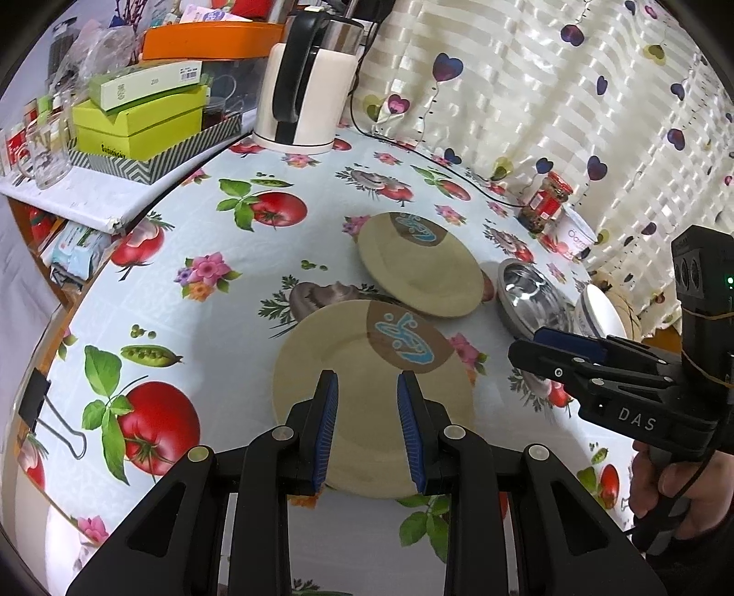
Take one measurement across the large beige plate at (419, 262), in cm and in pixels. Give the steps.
Physical size ≈ 15.0 cm
Opposite edges: (364, 223), (478, 305)
Size in the image = √((478 − 364)² + (305 − 223)²) = 140 px
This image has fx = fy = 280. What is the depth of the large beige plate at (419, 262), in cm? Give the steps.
Depth = focal length × physical size / size in the image = 280 × 15.0 / 140 = 30.0 cm
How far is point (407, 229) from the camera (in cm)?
32.5
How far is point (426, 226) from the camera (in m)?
0.335
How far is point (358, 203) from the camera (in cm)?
34.9
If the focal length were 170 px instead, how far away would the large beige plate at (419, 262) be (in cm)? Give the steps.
Depth = focal length × physical size / size in the image = 170 × 15.0 / 140 = 18.2 cm
